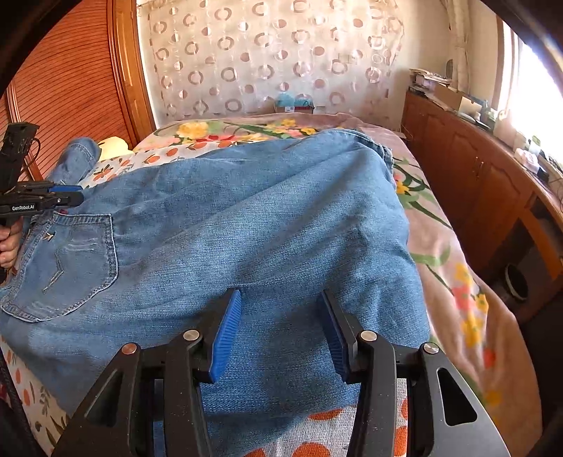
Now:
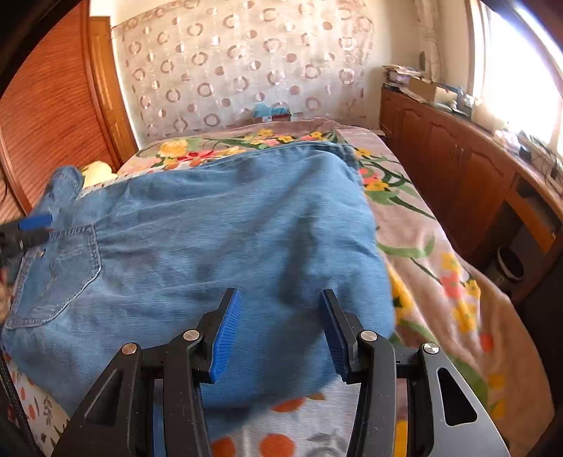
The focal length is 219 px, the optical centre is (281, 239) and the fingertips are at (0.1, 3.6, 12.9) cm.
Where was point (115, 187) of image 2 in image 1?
[140, 173]
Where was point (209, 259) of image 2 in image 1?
[250, 255]
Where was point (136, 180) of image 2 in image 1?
[168, 167]
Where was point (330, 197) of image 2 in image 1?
[374, 197]
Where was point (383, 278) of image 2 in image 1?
[419, 285]
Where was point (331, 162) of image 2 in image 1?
[374, 159]
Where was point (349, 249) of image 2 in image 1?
[393, 253]
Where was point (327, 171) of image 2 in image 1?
[372, 168]
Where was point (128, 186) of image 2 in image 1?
[158, 175]
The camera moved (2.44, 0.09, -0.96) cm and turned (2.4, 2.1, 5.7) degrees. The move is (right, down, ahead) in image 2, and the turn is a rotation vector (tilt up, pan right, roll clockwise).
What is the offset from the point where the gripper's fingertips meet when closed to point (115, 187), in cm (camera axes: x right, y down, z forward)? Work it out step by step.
Same point in image 1: (140, 173)
Lens distortion: too large to triangulate
Estimated depth ≈ 20.9 cm
Right of the camera ≈ -20.7 cm
Down from the camera ≈ -6.6 cm
Offset = (right, down, depth) − fingertips = (-20.7, -6.6, 20.9) − (0.1, 3.6, 12.9) = (-20.8, -10.2, 8.0) cm
Would closing now pinch that exact spot? no
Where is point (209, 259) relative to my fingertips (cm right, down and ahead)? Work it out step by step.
Same point in image 1: (250, 255)
Lens distortion: small
Without the rotation = (250, 255) rotated by (-2.4, -2.1, -5.7) degrees = (244, 268)
Parallax in x = 244 − 209 = 35 px
Pixels from centre = 244 − 281 = -37 px
Depth = (focal length × move right − pixels from centre × move ahead) / parallax = (219 × 2.44 − (-37) × (-0.96)) / 35 = (534.36 − 35.52) / 35 = 498.84 / 35 = 14.3 cm
Right of the camera = (x − centre x) × depth / focal length = (209 − 281) × 14.3 / 219 = -4.7 cm
Down from the camera = (y − centre y) × depth / focal length = (259 − 239) × 14.3 / 219 = 1.3 cm
Offset = (right, down, depth) − fingertips = (-4.7, 1.3, 14.3) − (0.1, 3.6, 12.9) = (-4.8, -2.3, 1.4) cm
Would closing now pinch that exact spot? no
